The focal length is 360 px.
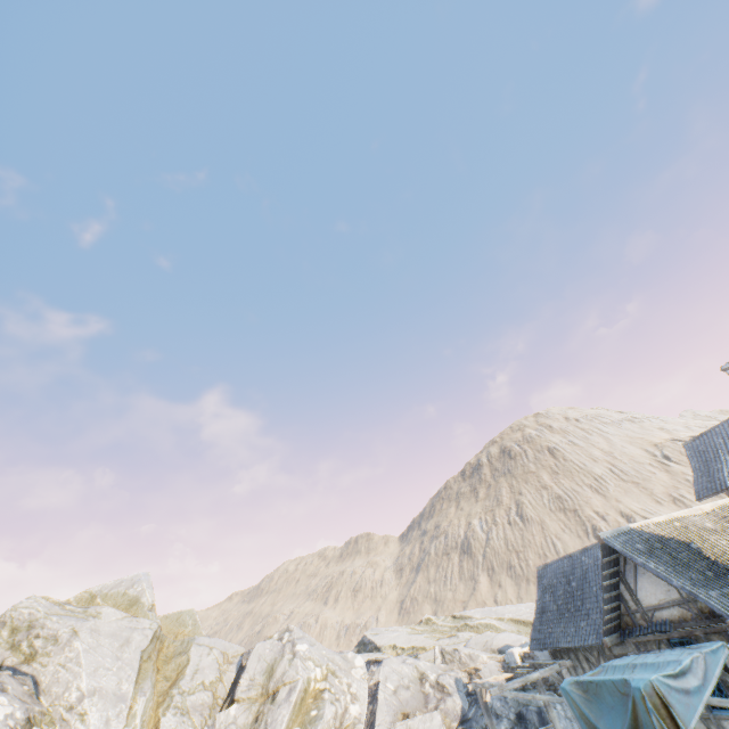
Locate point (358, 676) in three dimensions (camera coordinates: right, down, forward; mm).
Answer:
(-337, 16773, 19625)

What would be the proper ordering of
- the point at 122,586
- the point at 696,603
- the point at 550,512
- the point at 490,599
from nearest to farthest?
the point at 696,603, the point at 122,586, the point at 490,599, the point at 550,512

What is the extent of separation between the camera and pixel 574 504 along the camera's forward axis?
70375 mm

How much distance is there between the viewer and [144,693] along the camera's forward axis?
17.1 metres

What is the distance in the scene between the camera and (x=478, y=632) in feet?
99.1

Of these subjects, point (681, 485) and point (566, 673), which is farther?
point (681, 485)

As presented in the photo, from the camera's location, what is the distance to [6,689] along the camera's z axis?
48.4 ft

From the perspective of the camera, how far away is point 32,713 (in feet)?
47.8

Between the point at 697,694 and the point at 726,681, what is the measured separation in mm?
1545

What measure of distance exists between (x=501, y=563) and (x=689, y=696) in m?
68.4

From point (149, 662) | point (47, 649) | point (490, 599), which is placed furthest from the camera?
point (490, 599)

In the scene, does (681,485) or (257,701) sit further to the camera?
(681,485)

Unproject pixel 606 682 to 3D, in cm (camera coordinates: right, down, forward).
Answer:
(658, 865, 991)

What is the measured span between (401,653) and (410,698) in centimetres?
1062

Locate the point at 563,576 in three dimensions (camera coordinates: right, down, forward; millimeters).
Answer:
(9526, 10181, 17469)

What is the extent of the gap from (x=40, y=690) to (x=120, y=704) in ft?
10.9

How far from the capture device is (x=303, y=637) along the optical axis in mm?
21375

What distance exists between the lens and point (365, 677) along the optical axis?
64.5 feet

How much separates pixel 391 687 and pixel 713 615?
16.1 meters

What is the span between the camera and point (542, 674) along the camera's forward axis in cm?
1436

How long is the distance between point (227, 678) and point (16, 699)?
9412 mm

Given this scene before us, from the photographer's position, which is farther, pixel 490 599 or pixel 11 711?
pixel 490 599

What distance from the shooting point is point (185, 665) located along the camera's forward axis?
64.9ft
